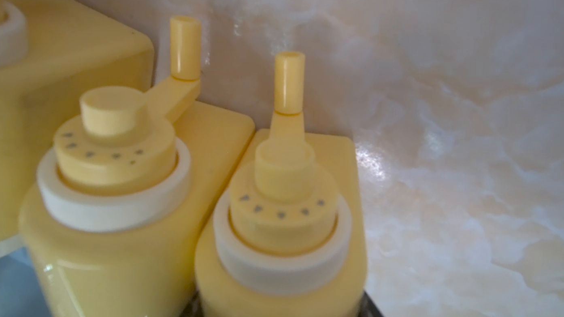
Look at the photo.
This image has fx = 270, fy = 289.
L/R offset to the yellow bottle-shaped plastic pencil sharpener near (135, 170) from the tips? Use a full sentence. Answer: To line the gripper up with the yellow bottle-shaped plastic pencil sharpener near (135, 170), it needs to move 3.5 cm to the left.
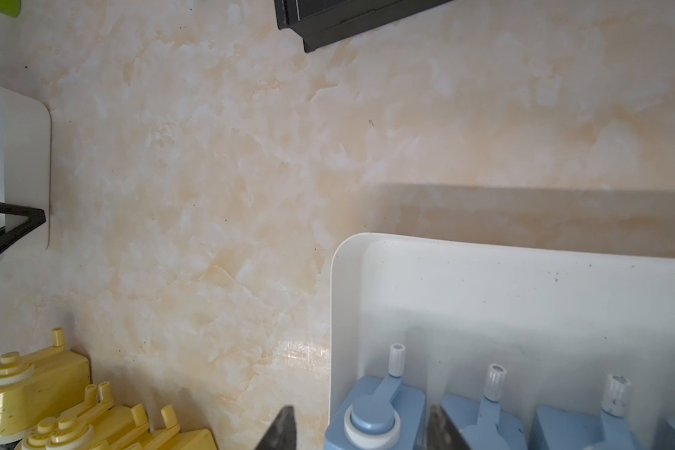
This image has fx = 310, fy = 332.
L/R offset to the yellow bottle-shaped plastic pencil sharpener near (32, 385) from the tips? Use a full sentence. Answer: To line the gripper up with the yellow bottle-shaped plastic pencil sharpener near (32, 385), it needs to move 36.0 cm to the left.
